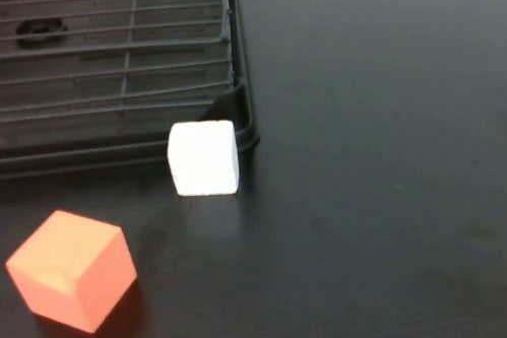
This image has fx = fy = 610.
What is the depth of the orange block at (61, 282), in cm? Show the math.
Actual size ≈ 5.5 cm
Edge pixels: (38, 314), (106, 223)
Size in the image = √((106 − 38)² + (314 − 223)²) = 114 px
Distance = focal length × actual size ÷ size in the image = 610 × 5.5 ÷ 114 = 29.4 cm
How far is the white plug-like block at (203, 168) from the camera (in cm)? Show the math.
Actual size ≈ 4.5 cm
Edge pixels: (201, 122), (205, 195)
Size in the image = √((205 − 201)² + (195 − 122)²) = 73 px
Distance = focal length × actual size ÷ size in the image = 610 × 4.5 ÷ 73 = 37.6 cm
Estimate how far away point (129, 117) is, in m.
0.43
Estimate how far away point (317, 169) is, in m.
0.39
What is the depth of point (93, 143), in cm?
39.1
